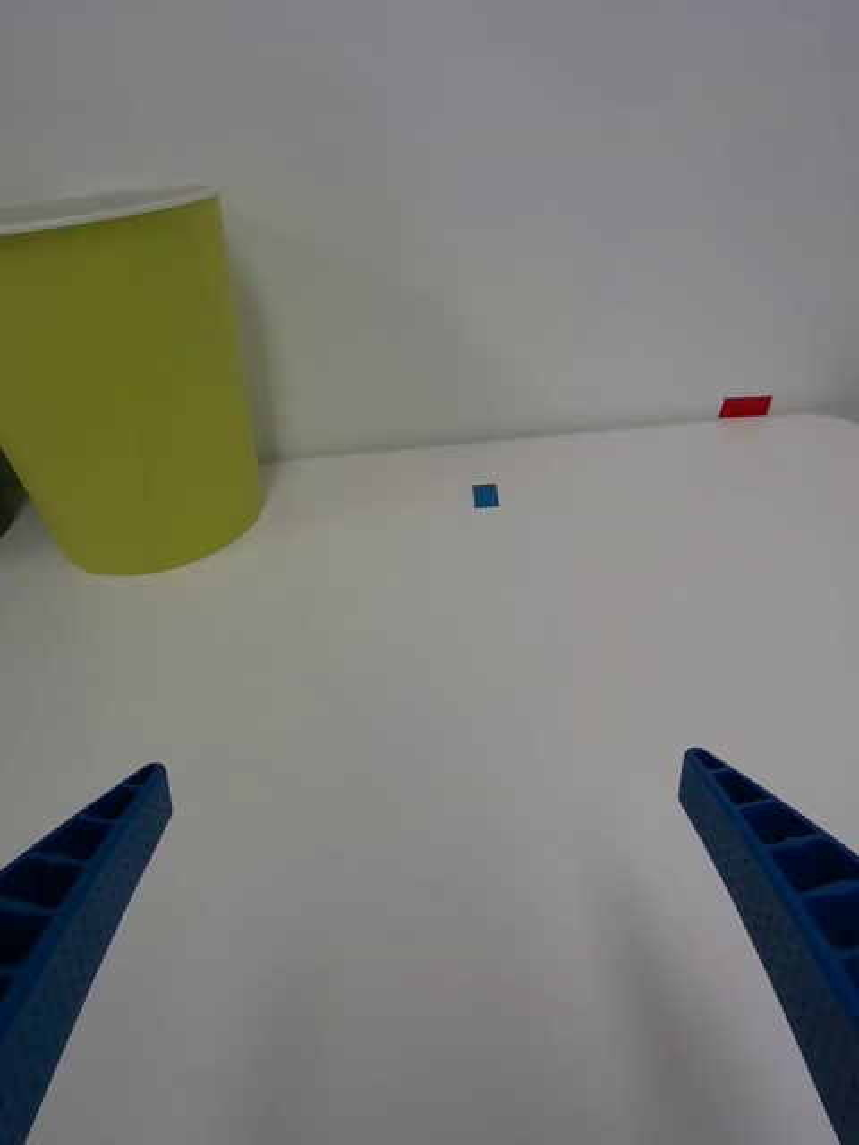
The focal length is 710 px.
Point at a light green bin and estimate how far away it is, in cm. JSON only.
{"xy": [124, 383], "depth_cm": 41.9}
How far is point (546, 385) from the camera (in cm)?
61.8
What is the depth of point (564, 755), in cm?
33.3
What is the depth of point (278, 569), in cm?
49.1
